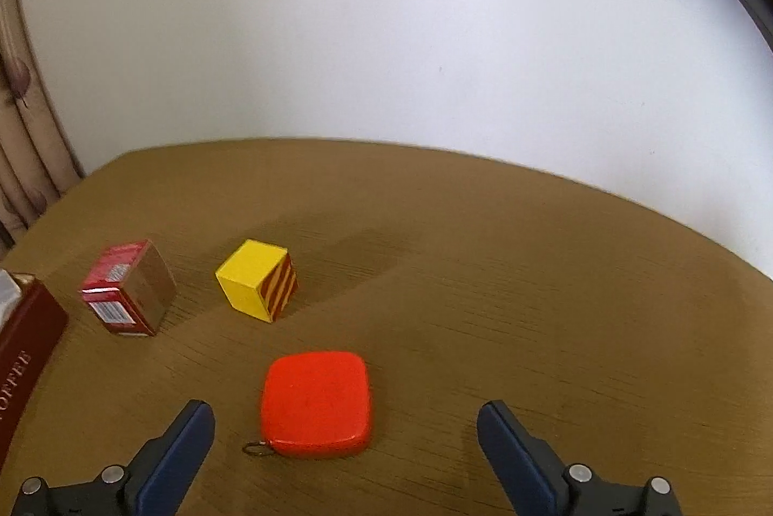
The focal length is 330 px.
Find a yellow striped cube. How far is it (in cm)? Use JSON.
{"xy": [259, 277], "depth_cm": 16.4}
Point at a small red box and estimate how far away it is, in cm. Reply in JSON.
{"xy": [130, 287], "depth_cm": 16.6}
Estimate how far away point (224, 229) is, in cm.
25.3
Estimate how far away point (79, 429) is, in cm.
14.6
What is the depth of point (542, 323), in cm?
15.7
